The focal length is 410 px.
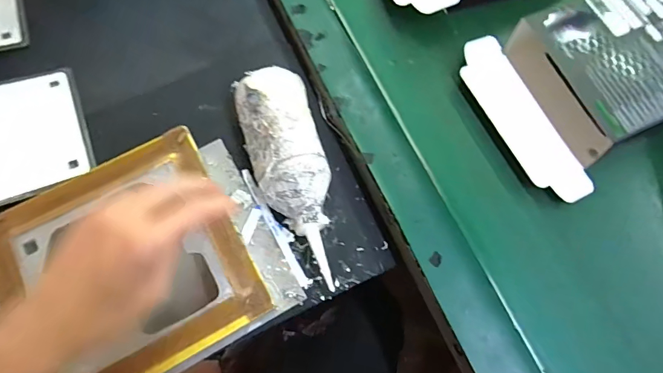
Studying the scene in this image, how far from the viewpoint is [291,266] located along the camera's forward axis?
41.7cm

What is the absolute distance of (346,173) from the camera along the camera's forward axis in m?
0.46

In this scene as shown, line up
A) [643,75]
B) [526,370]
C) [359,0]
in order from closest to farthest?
[526,370], [643,75], [359,0]

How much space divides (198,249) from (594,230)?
39.8 centimetres

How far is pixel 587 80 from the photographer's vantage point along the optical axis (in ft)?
1.33

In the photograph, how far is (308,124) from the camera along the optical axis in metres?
0.41

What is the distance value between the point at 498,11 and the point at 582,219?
25.6 cm

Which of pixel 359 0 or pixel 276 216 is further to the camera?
pixel 359 0

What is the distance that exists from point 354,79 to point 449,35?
0.12 metres

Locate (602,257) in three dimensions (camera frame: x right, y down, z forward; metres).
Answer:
(0.282, 0.074, 0.422)

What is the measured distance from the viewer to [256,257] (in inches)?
16.45

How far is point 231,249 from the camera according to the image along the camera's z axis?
1.193 feet

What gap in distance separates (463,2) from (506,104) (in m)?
0.14

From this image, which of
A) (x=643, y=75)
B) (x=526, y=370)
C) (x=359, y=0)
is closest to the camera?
(x=526, y=370)

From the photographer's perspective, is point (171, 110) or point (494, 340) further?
point (171, 110)

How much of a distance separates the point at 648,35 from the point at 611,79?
0.211ft

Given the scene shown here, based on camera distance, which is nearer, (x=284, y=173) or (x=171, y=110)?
(x=284, y=173)

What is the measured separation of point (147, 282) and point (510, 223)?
345mm

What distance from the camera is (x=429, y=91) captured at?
0.46 m

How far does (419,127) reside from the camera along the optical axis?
0.45 meters

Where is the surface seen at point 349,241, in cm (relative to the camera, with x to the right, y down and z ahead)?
(1.8, 5.8, 42.6)

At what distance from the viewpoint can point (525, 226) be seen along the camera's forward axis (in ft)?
1.39

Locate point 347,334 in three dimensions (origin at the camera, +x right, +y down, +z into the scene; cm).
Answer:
(2.2, 21.2, 57.5)
